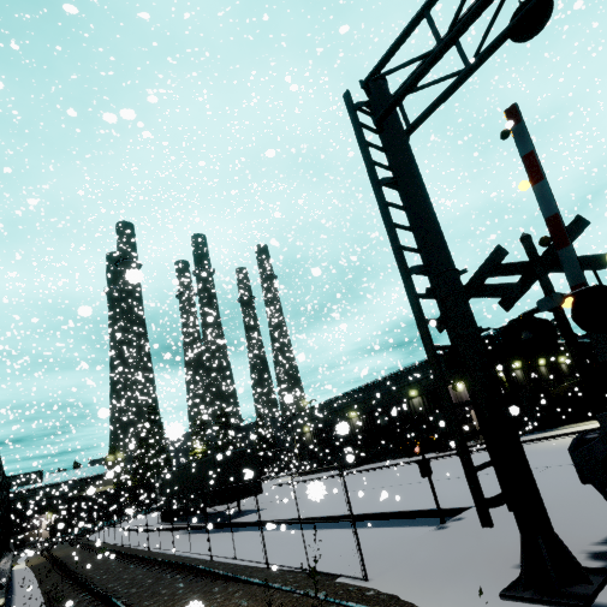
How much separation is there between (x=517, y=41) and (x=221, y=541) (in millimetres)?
19184

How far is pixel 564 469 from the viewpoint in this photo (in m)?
11.9

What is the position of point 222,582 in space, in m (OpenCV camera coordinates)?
(-1.90, 6.68, 8.94)

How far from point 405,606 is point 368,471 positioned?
1207 inches

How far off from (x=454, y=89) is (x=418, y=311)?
158 inches

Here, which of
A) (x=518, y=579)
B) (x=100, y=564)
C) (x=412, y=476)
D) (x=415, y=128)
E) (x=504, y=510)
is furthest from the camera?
(x=412, y=476)

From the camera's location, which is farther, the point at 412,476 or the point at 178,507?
the point at 178,507

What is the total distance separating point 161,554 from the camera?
16.0 metres

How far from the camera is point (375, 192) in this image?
7.20 meters

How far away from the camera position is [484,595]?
4.95 meters

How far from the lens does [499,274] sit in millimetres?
7232

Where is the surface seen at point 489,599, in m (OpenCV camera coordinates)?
(2.51, 3.99, 4.79)

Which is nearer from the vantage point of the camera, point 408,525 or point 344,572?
point 344,572

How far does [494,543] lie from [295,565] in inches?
202

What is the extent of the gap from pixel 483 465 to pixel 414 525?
7.71 meters

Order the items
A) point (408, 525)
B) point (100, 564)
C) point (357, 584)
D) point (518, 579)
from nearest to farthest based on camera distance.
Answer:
point (518, 579) → point (357, 584) → point (408, 525) → point (100, 564)

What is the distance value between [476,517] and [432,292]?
603 centimetres

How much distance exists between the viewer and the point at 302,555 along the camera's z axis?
10263mm

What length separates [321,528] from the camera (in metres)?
15.0

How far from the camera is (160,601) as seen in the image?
880cm

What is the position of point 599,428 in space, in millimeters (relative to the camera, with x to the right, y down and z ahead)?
(17290, 7326, 20925)

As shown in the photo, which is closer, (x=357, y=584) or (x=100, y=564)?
(x=357, y=584)

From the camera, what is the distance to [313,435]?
47518mm
